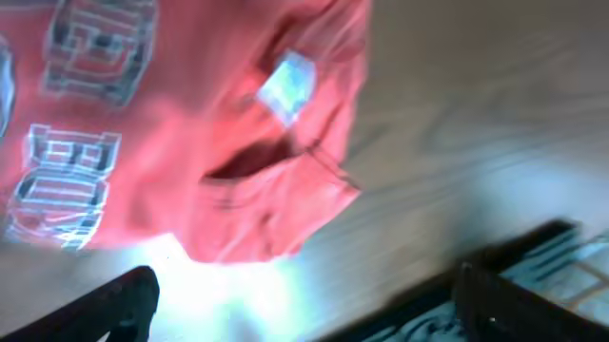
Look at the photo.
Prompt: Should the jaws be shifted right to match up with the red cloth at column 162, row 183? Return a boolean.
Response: False

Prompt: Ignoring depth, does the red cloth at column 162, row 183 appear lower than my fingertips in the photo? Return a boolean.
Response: False.

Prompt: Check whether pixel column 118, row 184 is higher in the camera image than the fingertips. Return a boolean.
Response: True.

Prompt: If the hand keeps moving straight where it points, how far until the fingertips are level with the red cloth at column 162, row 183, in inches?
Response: ~3.3 in.

